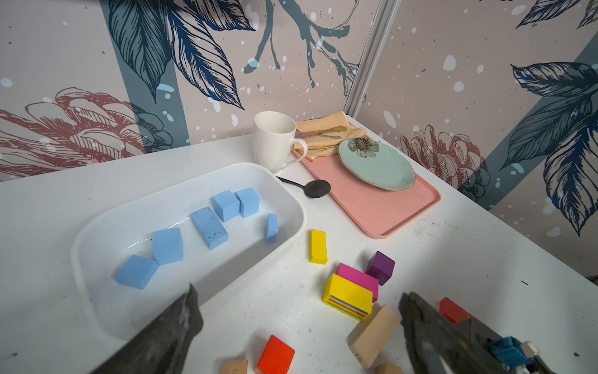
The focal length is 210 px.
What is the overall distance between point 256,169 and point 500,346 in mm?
332

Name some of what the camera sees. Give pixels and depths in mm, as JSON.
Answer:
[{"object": "red block", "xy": [277, 354], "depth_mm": 212}, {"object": "blue building blocks", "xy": [209, 227], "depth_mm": 311}]

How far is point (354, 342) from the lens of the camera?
249 millimetres

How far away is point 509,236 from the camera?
46.9cm

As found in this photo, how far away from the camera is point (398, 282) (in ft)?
1.086

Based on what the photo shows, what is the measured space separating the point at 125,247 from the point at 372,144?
0.572 m

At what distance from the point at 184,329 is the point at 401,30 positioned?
784 mm

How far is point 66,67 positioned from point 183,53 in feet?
0.551

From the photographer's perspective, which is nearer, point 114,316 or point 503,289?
point 114,316

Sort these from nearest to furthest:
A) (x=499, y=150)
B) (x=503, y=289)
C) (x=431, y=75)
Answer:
(x=503, y=289) → (x=499, y=150) → (x=431, y=75)

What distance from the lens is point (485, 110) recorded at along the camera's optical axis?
1.709 feet

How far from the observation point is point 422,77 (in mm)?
603

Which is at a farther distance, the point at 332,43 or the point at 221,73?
the point at 332,43

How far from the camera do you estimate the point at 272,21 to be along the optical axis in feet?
1.522

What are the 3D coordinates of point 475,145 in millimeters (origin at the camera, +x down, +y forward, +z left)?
(-92, 557, -474)

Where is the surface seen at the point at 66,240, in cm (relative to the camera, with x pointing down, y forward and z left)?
(7.0, 27.4, 30.3)

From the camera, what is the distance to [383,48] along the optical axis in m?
0.660

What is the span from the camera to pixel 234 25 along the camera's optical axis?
1.384 feet
